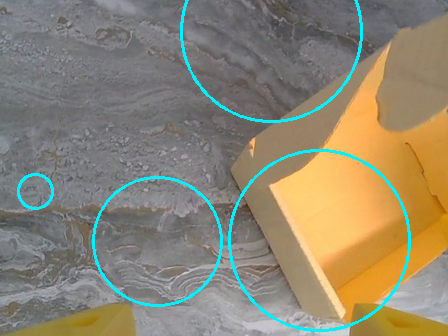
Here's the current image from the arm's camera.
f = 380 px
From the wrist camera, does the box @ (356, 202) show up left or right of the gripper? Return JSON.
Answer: {"answer": "right"}
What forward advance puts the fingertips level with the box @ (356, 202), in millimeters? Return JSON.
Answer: {"answer_mm": 163}
